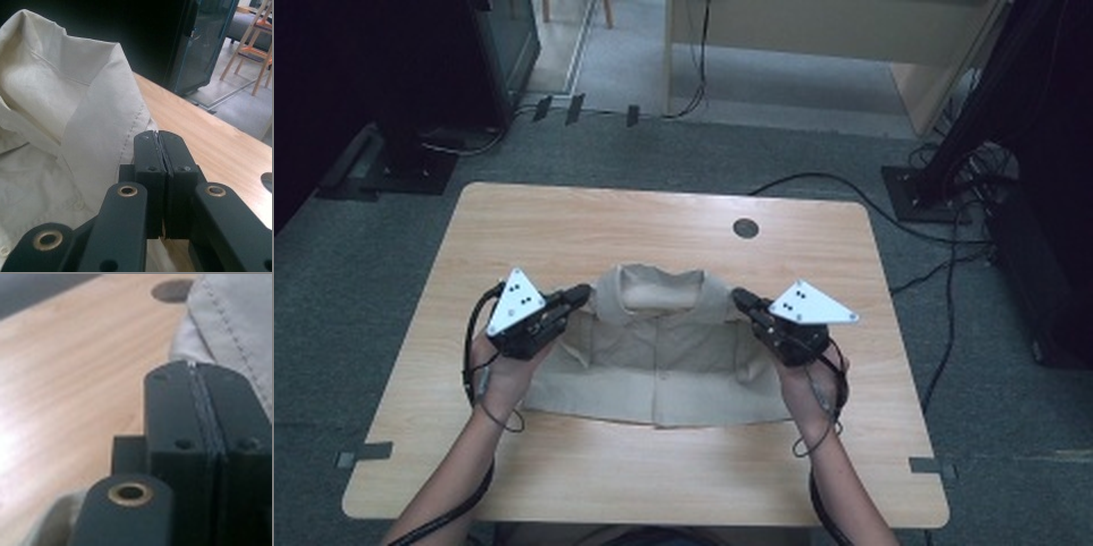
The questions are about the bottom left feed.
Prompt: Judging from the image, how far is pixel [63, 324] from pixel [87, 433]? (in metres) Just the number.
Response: 0.148

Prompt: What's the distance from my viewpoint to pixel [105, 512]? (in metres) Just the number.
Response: 0.068

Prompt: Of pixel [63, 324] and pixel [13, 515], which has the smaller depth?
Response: pixel [13, 515]

